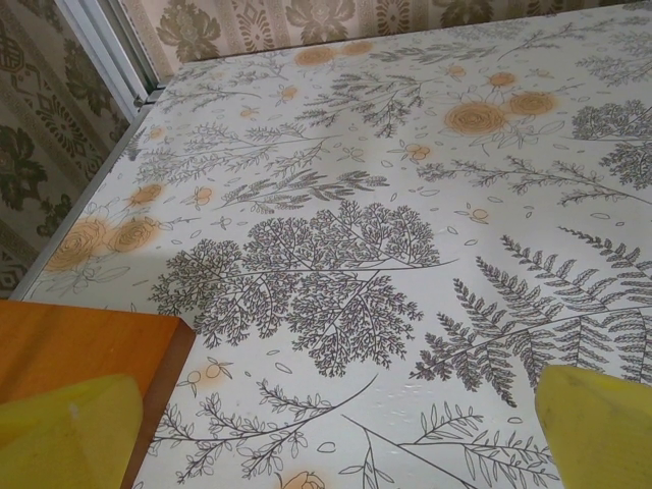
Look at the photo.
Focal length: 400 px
Let me know the depth of the surface at 380,203. -> Roughly 23.6 cm
Is the surface at 232,109 or the surface at 42,328 the nearer one? -> The surface at 42,328
If you stretched a string from the surface at 323,201 straight to the surface at 304,22, how long would it be? -> Roughly 25.5 cm
which is deeper the surface at 304,22 or the surface at 503,363 -> The surface at 304,22
With the surface at 199,416 as zero, what's the depth of the surface at 323,201? -> Roughly 7.5 cm
how far is it the surface at 503,363 to the surface at 232,109 -> Roughly 28.7 cm
If I drew a straight line from the surface at 199,416 to the surface at 42,328, how long would it be? -> Roughly 9.2 cm
